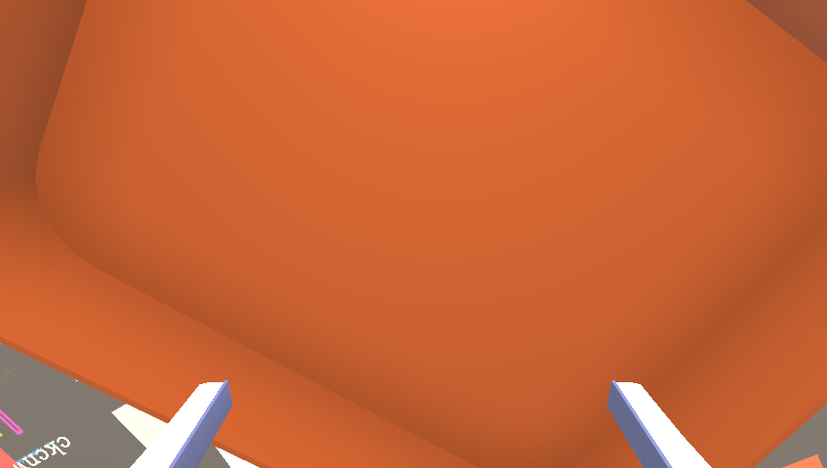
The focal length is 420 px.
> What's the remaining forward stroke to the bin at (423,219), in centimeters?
About 8.7cm
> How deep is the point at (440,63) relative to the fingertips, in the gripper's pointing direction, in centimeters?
About 8.9cm
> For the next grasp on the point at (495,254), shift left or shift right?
Right
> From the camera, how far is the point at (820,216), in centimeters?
About 17.6cm
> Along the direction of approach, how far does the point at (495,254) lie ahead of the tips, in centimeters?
About 8.5cm
